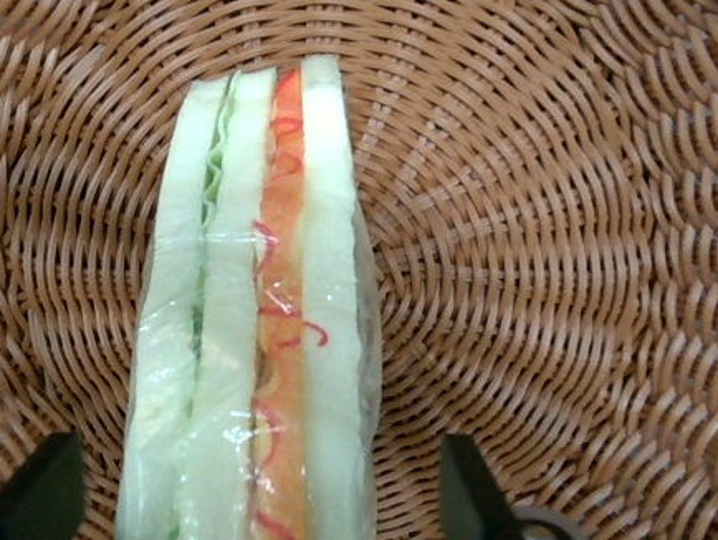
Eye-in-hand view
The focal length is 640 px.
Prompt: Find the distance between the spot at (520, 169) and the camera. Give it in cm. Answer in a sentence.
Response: Seen from the camera, the spot at (520, 169) lies at a depth of 20.8 centimeters.

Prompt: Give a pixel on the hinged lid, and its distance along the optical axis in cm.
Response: I can't see the hinged lid here.

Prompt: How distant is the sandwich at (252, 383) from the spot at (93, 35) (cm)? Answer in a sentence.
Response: The vector from the spot at (93, 35) to the sandwich at (252, 383) has a length of 13.4 centimeters.

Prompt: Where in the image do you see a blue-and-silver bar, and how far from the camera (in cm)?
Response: This image doesn't seem to have a blue-and-silver bar in it.

